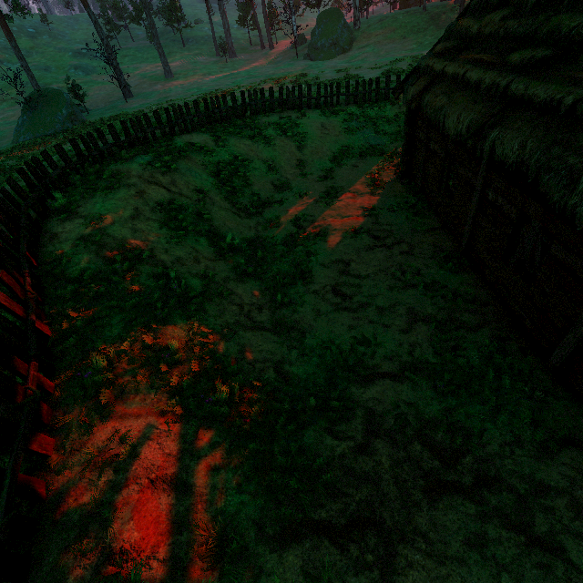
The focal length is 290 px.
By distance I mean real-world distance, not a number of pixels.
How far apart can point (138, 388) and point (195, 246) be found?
5.20 meters

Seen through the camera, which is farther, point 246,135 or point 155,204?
point 246,135

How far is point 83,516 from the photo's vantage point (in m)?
3.66

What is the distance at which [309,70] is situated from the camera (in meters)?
33.1

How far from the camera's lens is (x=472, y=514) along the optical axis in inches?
168

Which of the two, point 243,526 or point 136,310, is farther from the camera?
point 136,310

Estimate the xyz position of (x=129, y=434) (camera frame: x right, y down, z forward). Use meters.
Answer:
(-2.51, 2.23, 4.53)

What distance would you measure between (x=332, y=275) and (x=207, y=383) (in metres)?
4.89

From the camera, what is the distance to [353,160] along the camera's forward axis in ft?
50.4

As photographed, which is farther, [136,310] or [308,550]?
[136,310]

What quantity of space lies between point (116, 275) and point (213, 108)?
1264cm

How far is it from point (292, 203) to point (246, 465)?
35.1 feet

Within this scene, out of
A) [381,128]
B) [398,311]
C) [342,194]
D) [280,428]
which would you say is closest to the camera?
[280,428]

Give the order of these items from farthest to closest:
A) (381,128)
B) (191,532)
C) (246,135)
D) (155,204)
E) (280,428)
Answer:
(381,128), (246,135), (155,204), (280,428), (191,532)

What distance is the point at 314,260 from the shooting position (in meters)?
9.52

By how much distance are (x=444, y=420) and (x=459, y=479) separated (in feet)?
3.10

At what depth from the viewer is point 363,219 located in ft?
35.7

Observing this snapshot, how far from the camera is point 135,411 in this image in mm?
4871

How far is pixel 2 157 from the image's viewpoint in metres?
23.4

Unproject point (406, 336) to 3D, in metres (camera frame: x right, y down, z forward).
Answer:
(2.68, 1.05, 6.78)

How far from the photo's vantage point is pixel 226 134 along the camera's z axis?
49.9 ft

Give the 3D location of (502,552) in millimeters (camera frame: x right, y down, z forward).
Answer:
(2822, 3492, 3900)

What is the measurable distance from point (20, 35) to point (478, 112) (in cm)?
9322
